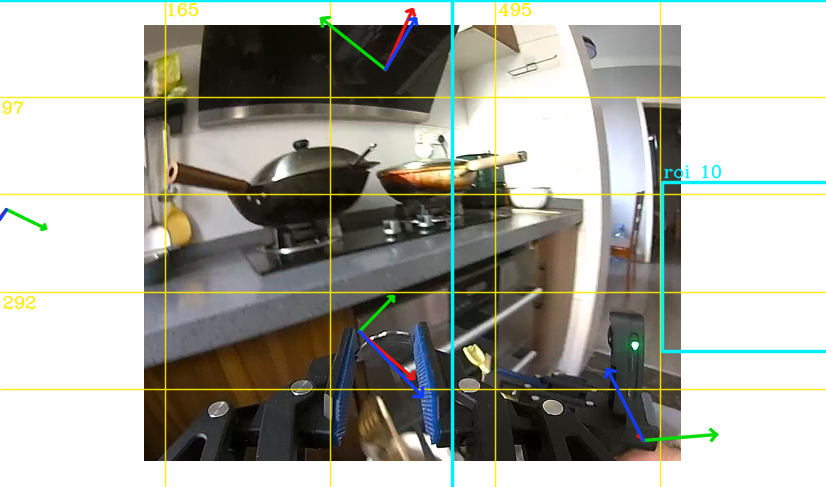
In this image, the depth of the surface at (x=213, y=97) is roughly 578 millimeters.
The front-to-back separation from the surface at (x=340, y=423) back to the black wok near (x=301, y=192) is 440 millimeters.
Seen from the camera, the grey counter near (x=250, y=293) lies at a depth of 324 millimeters.
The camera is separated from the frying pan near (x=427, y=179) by 756 millimeters.
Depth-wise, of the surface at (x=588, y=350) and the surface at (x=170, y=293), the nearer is the surface at (x=170, y=293).
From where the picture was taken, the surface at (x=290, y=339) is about 351 millimeters away.
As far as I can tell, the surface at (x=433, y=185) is 769 millimeters from the camera.
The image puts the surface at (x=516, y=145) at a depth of 1204 millimeters.
